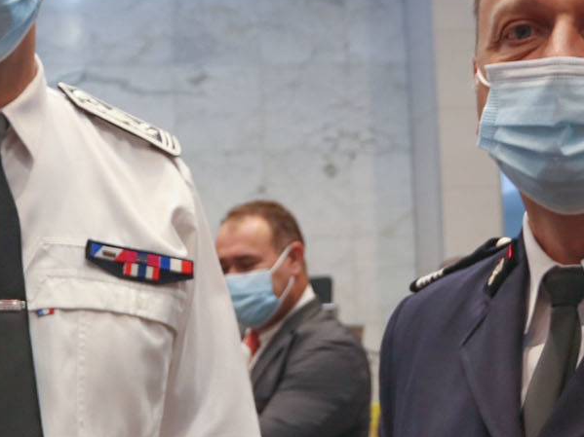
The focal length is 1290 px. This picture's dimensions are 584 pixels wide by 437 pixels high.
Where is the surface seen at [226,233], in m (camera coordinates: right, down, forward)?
(-0.20, 0.05, 3.90)

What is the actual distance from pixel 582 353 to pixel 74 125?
0.74 meters

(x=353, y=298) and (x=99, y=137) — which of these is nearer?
(x=99, y=137)

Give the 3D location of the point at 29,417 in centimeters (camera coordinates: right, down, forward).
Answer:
(-29, 22, 142)

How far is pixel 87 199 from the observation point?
1.64 m

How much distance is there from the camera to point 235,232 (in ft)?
12.6

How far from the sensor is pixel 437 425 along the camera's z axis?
1.48 m

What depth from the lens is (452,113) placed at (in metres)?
10.2

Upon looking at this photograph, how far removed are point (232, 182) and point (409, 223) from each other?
1.54m

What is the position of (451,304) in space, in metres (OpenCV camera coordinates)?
(0.20, 0.11, 1.63)

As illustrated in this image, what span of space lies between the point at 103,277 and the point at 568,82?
601 millimetres

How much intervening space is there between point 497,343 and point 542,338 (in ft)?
0.19

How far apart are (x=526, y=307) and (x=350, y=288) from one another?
30.2 feet

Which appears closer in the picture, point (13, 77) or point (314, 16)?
point (13, 77)

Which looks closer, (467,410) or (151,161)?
(467,410)

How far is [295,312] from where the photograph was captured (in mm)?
3683

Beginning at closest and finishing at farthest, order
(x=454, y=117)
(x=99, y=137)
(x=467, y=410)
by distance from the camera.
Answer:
(x=467, y=410)
(x=99, y=137)
(x=454, y=117)

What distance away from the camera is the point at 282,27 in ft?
35.5

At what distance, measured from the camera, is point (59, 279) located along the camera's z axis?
1.55 meters

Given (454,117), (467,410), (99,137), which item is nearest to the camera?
(467,410)

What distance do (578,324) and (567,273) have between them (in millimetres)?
60

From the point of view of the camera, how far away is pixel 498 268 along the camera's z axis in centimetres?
159

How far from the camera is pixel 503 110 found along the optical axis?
1.54 metres
